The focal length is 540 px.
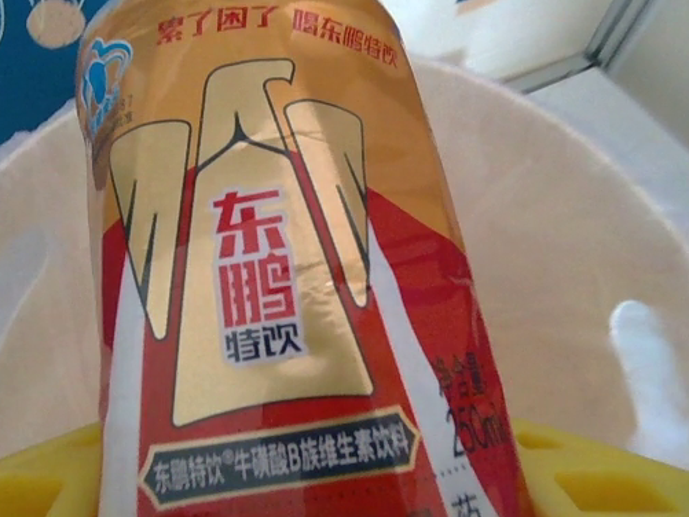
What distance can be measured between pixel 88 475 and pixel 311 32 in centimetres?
6.4

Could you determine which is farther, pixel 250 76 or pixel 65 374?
pixel 65 374

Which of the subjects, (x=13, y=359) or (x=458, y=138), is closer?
(x=13, y=359)

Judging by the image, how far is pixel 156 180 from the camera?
0.200ft

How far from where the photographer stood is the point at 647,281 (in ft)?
0.658

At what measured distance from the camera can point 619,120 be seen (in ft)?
2.134

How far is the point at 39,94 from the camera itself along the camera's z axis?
1.207 ft

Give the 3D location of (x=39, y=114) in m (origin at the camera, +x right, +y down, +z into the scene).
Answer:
(-0.225, -0.106, 0.381)

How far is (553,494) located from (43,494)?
65 mm

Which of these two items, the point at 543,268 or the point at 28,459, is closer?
the point at 28,459

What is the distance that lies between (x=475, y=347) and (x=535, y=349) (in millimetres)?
234

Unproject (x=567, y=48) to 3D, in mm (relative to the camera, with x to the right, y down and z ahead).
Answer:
(283, -268, 694)

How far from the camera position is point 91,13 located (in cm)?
34.3

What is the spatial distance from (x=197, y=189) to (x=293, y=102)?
0.016m

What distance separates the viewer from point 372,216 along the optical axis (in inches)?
2.44

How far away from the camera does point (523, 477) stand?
67 millimetres

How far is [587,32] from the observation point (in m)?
0.690
